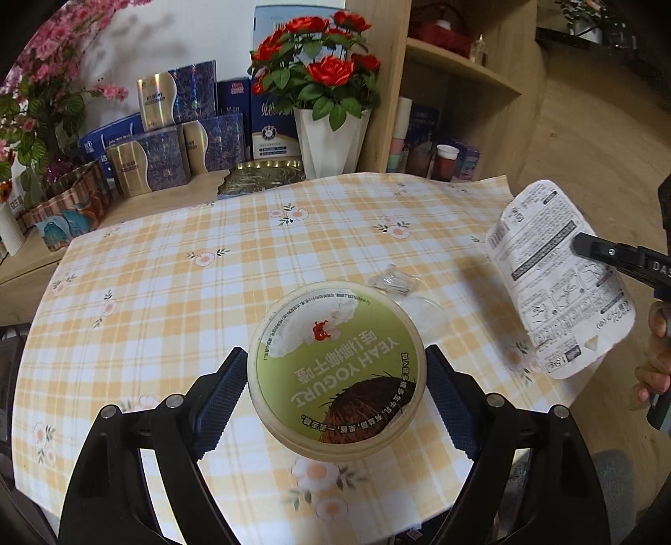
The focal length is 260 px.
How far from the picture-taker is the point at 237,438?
7.35 inches

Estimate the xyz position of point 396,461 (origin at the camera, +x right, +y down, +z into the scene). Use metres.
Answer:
(0.055, 0.162, 0.182)

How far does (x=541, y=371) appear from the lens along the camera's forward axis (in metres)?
0.245

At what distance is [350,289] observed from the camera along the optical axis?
0.416 ft

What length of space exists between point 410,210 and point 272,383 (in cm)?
46.4

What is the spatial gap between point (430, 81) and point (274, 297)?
923mm

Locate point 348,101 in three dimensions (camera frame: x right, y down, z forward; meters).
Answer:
(0.026, -0.317, 0.384)

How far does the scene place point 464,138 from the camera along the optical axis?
28.69 inches

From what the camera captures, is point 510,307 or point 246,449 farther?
point 510,307

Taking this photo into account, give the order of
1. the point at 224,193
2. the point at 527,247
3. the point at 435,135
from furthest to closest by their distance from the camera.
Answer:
the point at 435,135 → the point at 224,193 → the point at 527,247

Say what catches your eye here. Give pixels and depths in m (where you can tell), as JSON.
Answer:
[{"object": "checked tablecloth", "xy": [209, 293], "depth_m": 0.300}, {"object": "gold tray", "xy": [264, 180], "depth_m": 0.595}, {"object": "round yogurt tub", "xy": [335, 369], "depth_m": 0.106}, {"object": "crumpled clear plastic wrapper", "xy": [394, 281]}]

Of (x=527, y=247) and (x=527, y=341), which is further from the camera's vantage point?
(x=527, y=341)

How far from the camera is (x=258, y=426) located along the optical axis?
0.197 m

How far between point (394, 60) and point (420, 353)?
548mm

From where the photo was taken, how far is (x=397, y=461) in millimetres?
183

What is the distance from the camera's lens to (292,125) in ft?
2.164

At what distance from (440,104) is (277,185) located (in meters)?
0.717

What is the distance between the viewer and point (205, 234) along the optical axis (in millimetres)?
384
